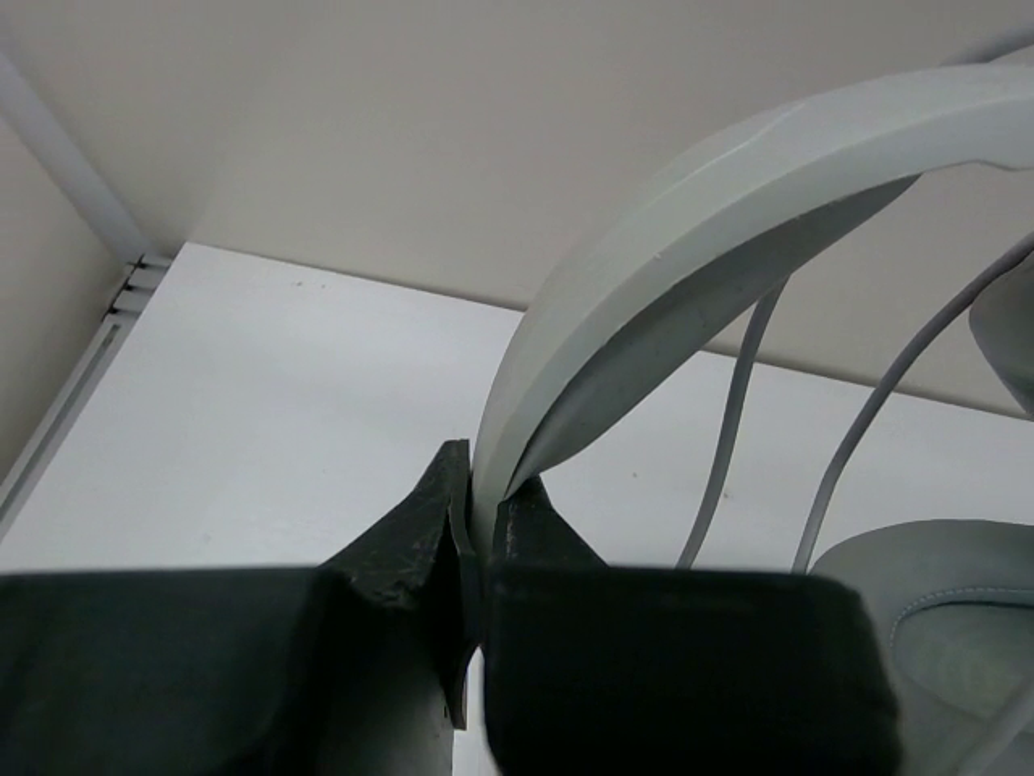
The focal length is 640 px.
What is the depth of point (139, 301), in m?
0.633
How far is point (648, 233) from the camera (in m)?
0.094
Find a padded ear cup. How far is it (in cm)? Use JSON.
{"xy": [945, 586], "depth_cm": 16.4}
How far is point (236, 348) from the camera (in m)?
0.596
